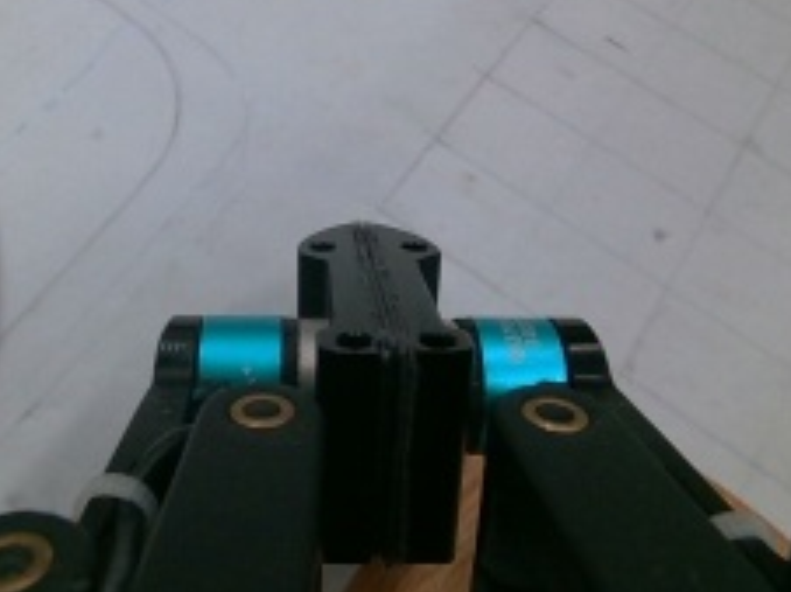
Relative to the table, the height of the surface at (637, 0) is 0.000 m.
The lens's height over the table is 0.111 m.
